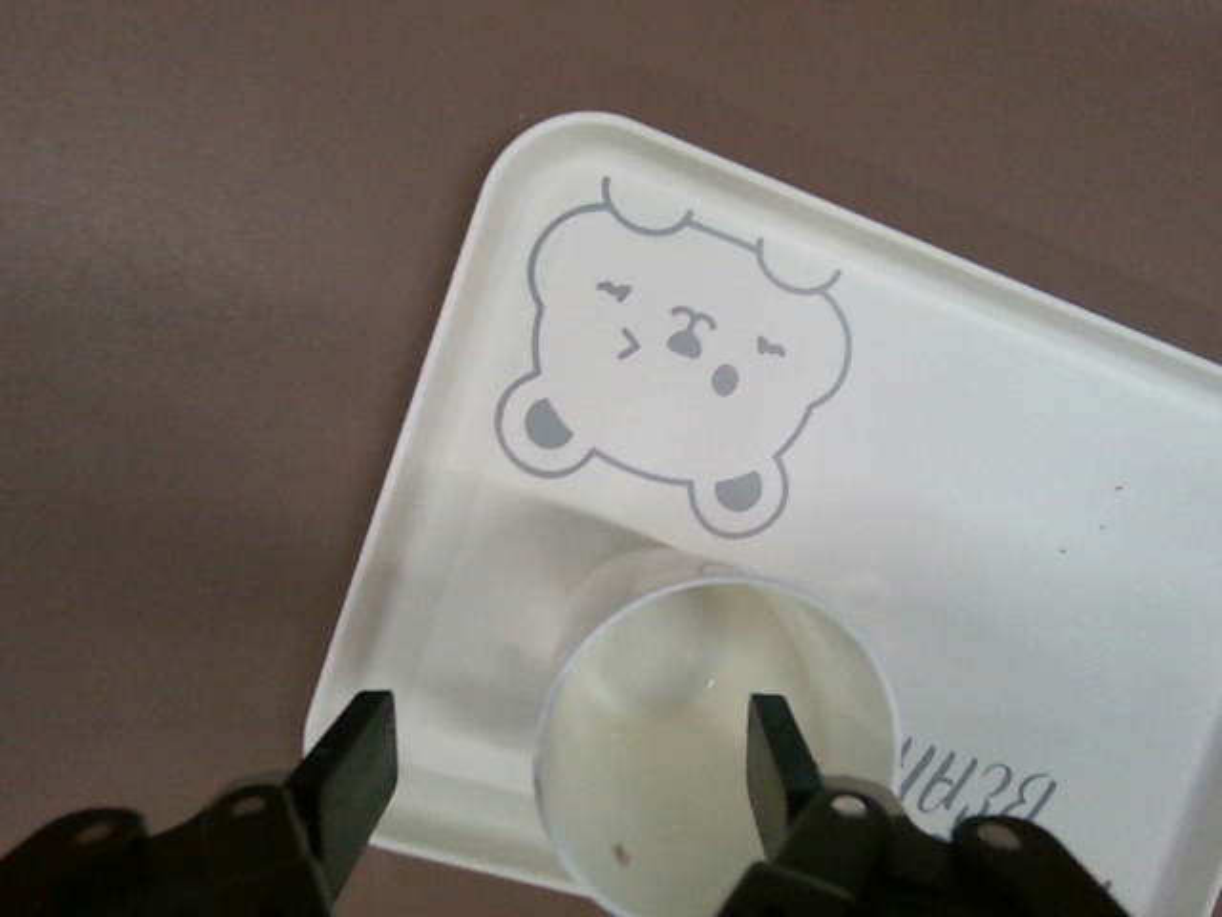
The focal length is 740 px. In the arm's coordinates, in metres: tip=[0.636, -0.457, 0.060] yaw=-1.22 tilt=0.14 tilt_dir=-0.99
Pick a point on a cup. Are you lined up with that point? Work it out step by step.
Cup: at (671, 763)
Where the gripper would land: (568, 732)
Error right in the image ≈ 0.031 m
Error up in the image ≈ -0.024 m
Image right, in the arm's axes = (cos(yaw), sin(yaw)) = (cos(-1.22), sin(-1.22)) = (0.344, -0.939)
Image up, in the arm's axes = (-sin(yaw), cos(yaw)) = (0.939, 0.344)
Move = error right * image right + error up * image up = 0.031 * (0.344, -0.939) + (-0.024) * (0.939, 0.344) = (-0.012, -0.037) m
Goal = tip + move = (0.636, -0.457) + (-0.012, -0.037) = (0.624, -0.494) m
Length of the move = sqrt((-0.012)^2 + (-0.037)^2) = 0.039 m
Lined up (within 0.02 m)? 0.039 >= 0.02, so no
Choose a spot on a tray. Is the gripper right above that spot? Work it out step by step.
Tray: at (993, 495)
Where the gripper would land: (568, 732)
Error right in the image ≈ 0.144 m
Error up in the image ≈ 0.045 m
Image right, in the arm's axes = (cos(yaw), sin(yaw)) = (cos(-1.22), sin(-1.22)) = (0.344, -0.939)
Image up, in the arm's axes = (-sin(yaw), cos(yaw)) = (0.939, 0.344)
Move = error right * image right + error up * image up = 0.144 * (0.344, -0.939) + 0.045 * (0.939, 0.344) = (0.092, -0.120) m
Goal = tip + move = (0.636, -0.457) + (0.092, -0.120) = (0.728, -0.577) m
Length of the move = sqrt(0.092^2 + (-0.120)^2) = 0.151 m
Lined up (within 0.02 m)? 0.151 >= 0.02, so no
